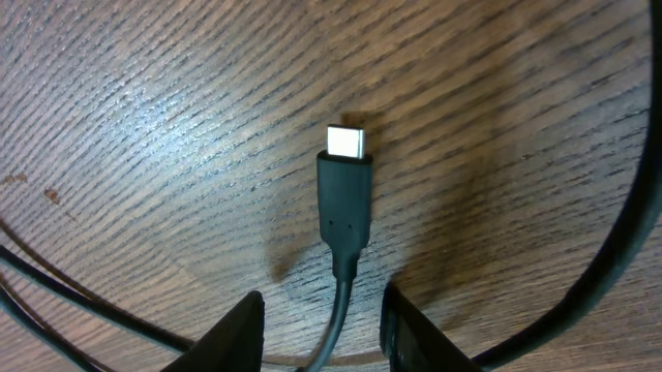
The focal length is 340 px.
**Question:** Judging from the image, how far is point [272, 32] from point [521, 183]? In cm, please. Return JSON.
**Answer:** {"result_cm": 6.2}

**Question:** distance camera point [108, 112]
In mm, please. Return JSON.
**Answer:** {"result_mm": 86}

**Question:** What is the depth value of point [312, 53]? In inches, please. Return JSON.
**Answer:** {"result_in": 2.7}

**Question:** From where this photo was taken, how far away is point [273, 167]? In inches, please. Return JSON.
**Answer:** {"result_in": 3.3}

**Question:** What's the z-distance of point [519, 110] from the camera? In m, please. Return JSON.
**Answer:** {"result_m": 0.066}

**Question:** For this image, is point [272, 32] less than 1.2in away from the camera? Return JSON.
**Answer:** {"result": false}

